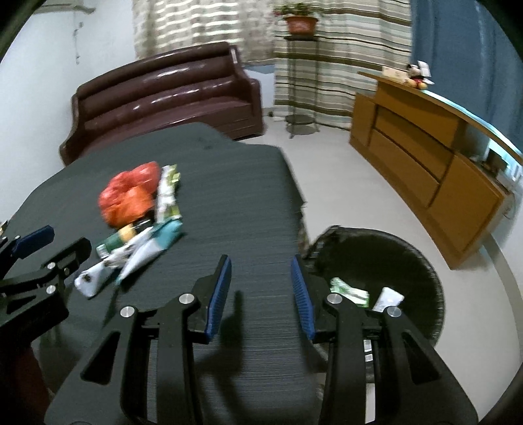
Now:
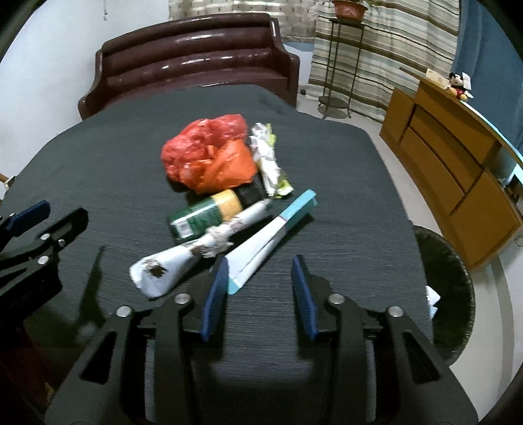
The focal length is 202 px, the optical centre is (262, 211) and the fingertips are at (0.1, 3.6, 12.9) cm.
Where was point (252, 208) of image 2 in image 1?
[140, 235]
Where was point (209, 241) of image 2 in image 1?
[113, 257]
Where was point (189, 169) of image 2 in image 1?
[107, 212]
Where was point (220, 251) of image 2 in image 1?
[121, 265]
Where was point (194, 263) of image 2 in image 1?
[110, 272]
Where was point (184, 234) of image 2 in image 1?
[103, 255]
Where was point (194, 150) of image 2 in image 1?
[114, 197]
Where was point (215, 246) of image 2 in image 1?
[117, 261]
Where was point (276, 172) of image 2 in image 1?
[169, 205]
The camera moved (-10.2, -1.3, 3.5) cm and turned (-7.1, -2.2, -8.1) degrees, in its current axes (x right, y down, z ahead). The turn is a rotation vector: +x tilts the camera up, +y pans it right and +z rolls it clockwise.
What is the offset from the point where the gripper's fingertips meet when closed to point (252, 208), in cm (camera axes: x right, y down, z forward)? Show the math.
Match in image 1: (140, 235)
Lens distortion: too large to triangulate
Depth by eye ≈ 13.2 cm
Right of the camera = (x - centre x) × depth / focal length = (252 - 262) × 13.2 / 202 = -0.7 cm
Down from the camera = (y - centre y) × depth / focal length = (208 - 211) × 13.2 / 202 = -0.2 cm
Offset = (right, down, depth) - fingertips = (-0.7, -0.2, 13.2) - (0.1, 3.6, 12.9) = (-0.8, -3.8, 0.3) cm
Between the fingers? no
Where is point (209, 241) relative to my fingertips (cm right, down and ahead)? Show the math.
Match in image 1: (113, 257)
Lens distortion: too large to triangulate
Depth by eye ≈ 11.6 cm
Right of the camera = (x - centre x) × depth / focal length = (209 - 262) × 11.6 / 202 = -3.0 cm
Down from the camera = (y - centre y) × depth / focal length = (241 - 211) × 11.6 / 202 = 1.7 cm
Offset = (right, down, depth) - fingertips = (-3.0, 1.7, 11.6) - (0.1, 3.6, 12.9) = (-3.1, -1.9, -1.3) cm
Between the fingers? no
